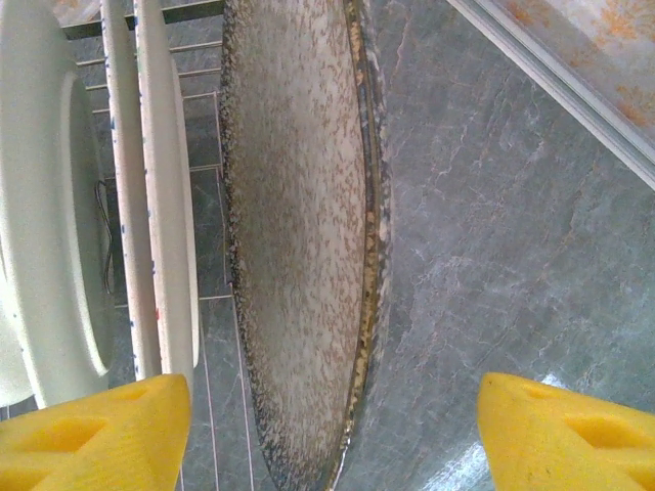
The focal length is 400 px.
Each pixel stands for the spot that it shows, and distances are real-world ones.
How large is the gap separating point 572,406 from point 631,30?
36.4 cm

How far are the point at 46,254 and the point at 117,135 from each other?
0.06m

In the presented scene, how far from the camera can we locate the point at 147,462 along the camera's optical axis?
2.93 inches

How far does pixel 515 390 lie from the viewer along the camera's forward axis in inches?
3.13

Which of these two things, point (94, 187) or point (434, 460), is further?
point (434, 460)

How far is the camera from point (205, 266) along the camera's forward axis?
359 millimetres

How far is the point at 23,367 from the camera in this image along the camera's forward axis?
0.22 meters

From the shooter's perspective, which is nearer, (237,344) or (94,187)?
(94,187)

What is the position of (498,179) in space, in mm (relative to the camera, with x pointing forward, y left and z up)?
(339, -142, 53)

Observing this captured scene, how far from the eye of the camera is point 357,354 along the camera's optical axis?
0.09 m

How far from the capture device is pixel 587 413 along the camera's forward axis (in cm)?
7.0

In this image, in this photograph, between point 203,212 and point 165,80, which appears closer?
point 165,80

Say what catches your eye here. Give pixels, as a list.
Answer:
- big speckled plate (296, 256)

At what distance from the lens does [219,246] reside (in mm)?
359

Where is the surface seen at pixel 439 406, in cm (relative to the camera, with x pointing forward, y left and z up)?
(33.8, -9.2, -14.0)

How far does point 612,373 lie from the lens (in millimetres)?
327

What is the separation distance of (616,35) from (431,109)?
15.8 cm

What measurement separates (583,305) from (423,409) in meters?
0.16
